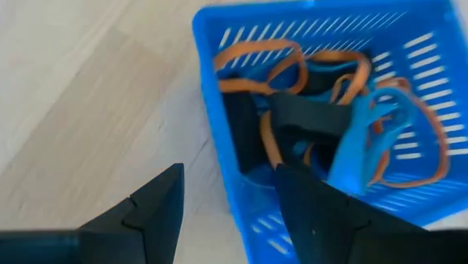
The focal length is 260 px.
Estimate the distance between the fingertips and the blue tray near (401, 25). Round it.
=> 15 centimetres
